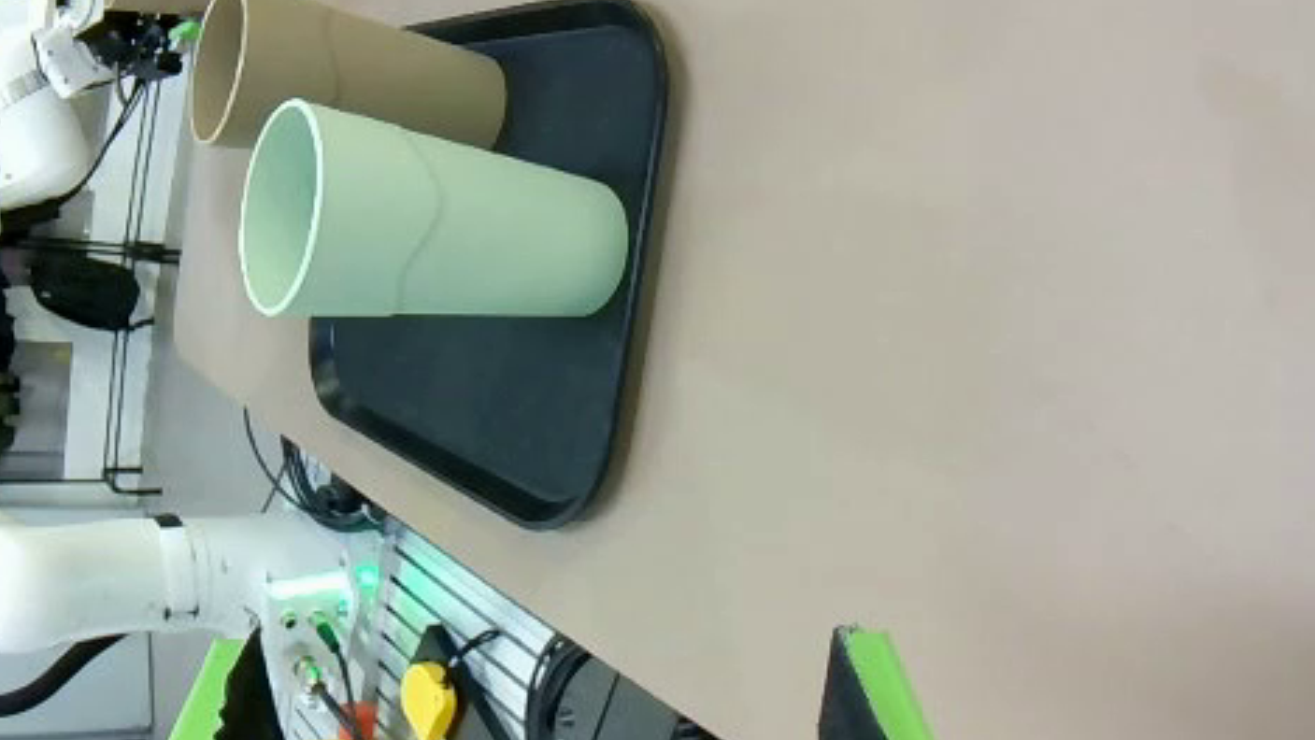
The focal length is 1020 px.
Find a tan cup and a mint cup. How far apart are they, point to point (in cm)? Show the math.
Tan cup: at (273, 46), depth ≈ 45.9 cm
Mint cup: at (371, 217), depth ≈ 37.7 cm
Difference across the image ≈ 11.5 cm
Depth difference = 45.9 − 37.7 = 8.2 cm
Distance = √(difference across the image² + depth difference²) = √(11.5² + 8.2²) = 14.1 cm
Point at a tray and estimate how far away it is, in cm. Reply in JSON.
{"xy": [503, 405], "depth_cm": 54.5}
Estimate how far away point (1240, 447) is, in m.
0.24
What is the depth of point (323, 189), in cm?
36.4
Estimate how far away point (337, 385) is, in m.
0.70
